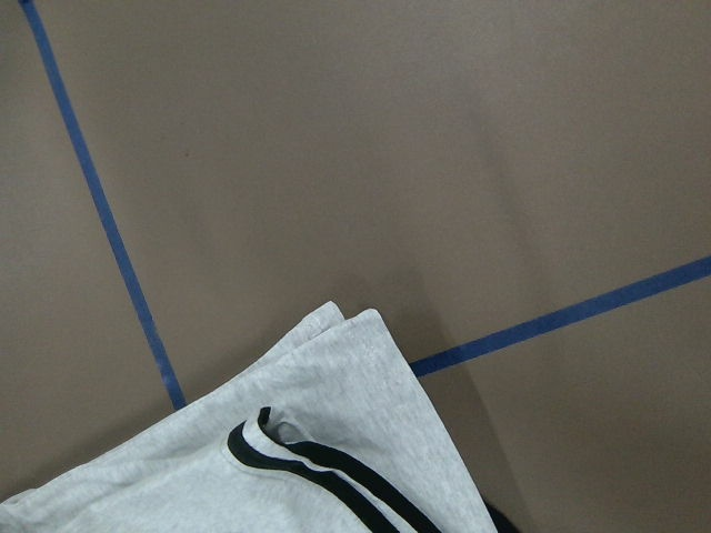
Depth to pixel (352,31), please. Report lengths in millimeters.
317 mm.
Given 300 mm, is pixel (10,490) nearer the camera than that? Write 1 for yes and 0 for no.
0
Does pixel (510,63) appear closer to the camera than pixel (74,360) in this picture? Write 1 for yes and 0 for no.
1
How far is pixel (10,490) located from pixel (352,31)? Report lengths in millimeters.
407 mm.
What's the z-distance of pixel (539,473) from the camera? Report lengths in millimeters.
299 mm.
Could you estimate how far pixel (94,341) is from the camera? Report lengths in millimeters.
361 mm.
Find the distance between pixel (4,462) and the camera. Report lengths in millimeters.
379 mm.
